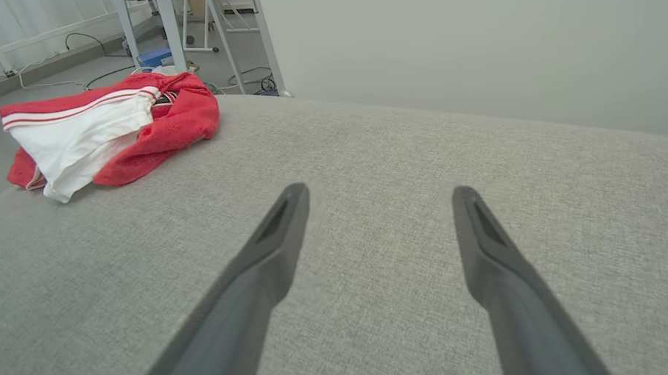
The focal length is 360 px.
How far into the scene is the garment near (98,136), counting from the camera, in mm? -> Roughly 365 millimeters.
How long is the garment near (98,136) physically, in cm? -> Roughly 24.3 centimeters.
